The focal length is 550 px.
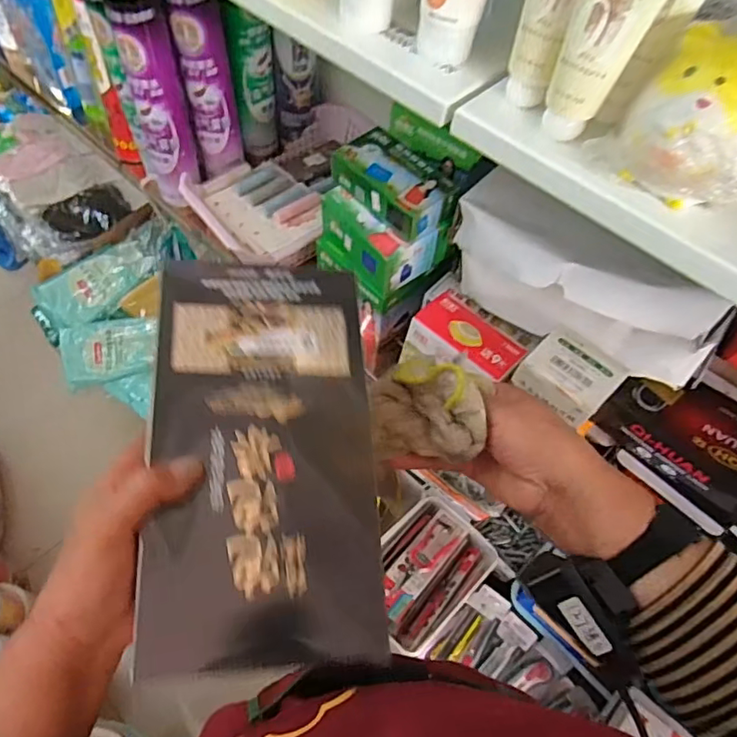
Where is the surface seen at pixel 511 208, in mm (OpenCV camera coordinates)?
(140, -158, 584)

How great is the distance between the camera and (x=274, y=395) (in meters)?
0.326

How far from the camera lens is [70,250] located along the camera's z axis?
1.300 m

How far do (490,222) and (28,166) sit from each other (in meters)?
1.341

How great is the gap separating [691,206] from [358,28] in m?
0.278

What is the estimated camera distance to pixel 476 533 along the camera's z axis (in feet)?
3.598

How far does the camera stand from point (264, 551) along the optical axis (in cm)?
28.3

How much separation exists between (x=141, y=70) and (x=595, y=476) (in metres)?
0.688

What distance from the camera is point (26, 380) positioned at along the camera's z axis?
1800 millimetres

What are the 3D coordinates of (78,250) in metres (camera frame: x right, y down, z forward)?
(-0.711, -0.284, 1.304)

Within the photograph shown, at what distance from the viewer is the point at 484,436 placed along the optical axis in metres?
0.370

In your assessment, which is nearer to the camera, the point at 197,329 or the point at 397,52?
the point at 197,329

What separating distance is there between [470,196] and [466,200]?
0.014m

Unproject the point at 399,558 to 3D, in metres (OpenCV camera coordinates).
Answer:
(0.057, 0.373, 1.043)

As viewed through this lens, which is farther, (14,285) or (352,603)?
(14,285)

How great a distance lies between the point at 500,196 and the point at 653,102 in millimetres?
242

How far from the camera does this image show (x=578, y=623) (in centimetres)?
32.3

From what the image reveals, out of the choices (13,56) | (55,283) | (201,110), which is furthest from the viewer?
(55,283)

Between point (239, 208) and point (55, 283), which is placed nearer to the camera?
point (239, 208)

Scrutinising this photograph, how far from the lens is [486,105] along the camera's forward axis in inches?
16.46

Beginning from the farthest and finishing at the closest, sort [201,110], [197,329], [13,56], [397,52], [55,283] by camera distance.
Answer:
[55,283], [13,56], [201,110], [397,52], [197,329]

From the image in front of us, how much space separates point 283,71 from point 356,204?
1.098 ft

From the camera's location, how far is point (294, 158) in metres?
0.884
